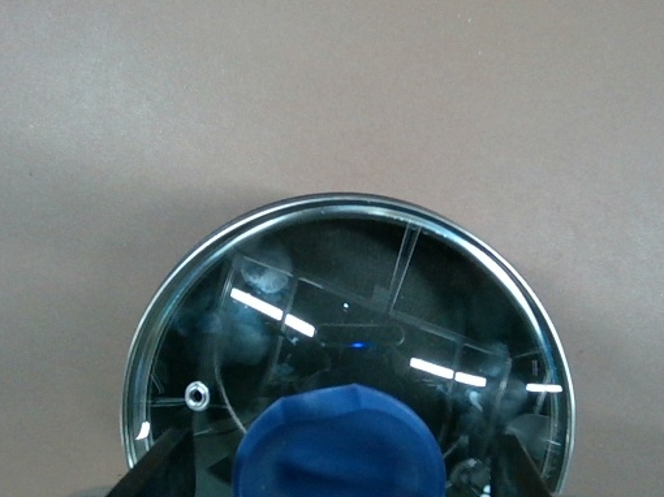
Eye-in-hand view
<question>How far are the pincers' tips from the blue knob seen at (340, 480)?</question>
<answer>0.020 m</answer>
